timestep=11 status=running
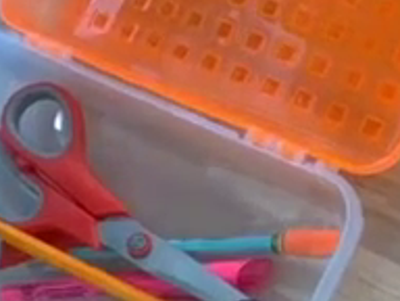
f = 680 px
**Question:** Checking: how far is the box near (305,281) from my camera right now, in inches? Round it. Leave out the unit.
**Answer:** 11

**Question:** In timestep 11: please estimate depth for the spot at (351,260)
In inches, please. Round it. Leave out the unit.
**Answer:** 11

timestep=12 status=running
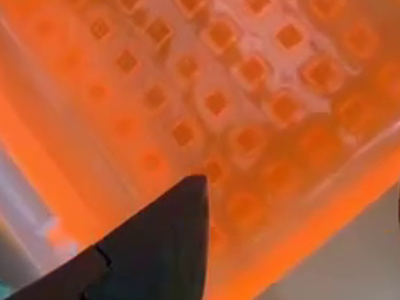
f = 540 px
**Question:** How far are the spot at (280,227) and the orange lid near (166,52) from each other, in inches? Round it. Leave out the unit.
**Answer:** 3

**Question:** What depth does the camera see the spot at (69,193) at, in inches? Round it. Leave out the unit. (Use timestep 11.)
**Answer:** 13

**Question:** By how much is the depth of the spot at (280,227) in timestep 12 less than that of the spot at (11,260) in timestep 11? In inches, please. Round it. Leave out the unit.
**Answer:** 6

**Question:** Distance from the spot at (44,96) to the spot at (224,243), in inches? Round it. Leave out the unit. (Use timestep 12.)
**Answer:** 4

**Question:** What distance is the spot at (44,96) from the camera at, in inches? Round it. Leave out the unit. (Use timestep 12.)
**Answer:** 9

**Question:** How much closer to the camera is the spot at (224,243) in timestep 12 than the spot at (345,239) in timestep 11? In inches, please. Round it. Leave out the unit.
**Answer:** 2

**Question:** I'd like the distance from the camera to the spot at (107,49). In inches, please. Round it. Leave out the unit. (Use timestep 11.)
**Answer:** 14

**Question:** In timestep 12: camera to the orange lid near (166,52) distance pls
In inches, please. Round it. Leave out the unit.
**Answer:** 8

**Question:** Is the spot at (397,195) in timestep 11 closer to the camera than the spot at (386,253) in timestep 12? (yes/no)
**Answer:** no

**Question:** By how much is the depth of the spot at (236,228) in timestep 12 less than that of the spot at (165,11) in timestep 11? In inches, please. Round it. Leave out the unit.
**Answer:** 6

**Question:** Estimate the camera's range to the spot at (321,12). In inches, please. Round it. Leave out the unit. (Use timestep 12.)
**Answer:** 7

